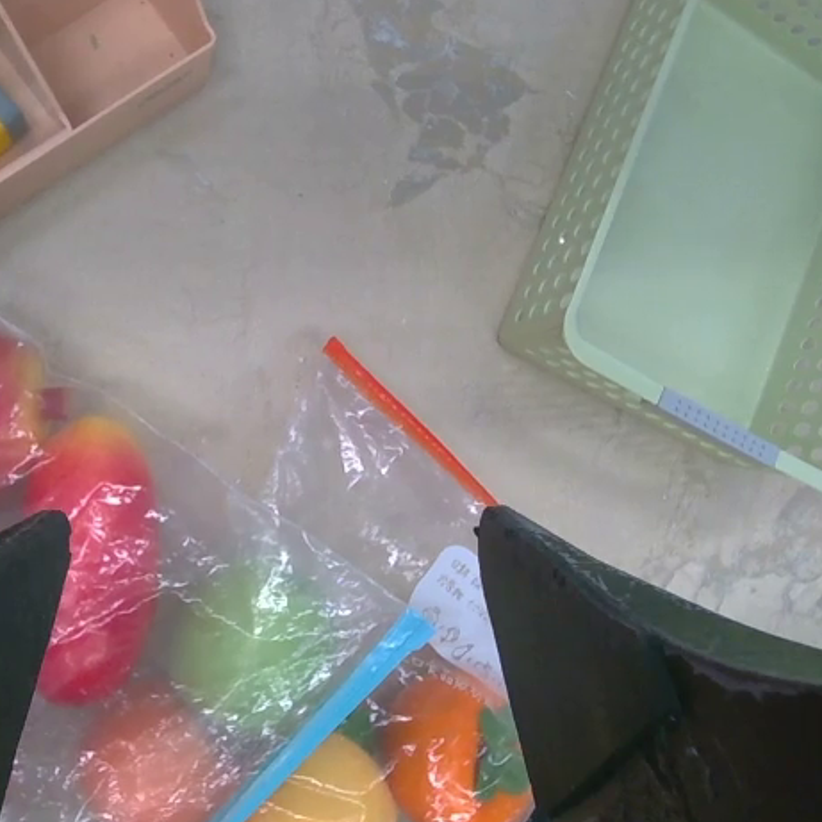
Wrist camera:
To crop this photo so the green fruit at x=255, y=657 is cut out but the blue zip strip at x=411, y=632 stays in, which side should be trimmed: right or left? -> left
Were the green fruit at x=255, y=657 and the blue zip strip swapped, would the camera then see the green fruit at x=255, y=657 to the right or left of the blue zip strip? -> right
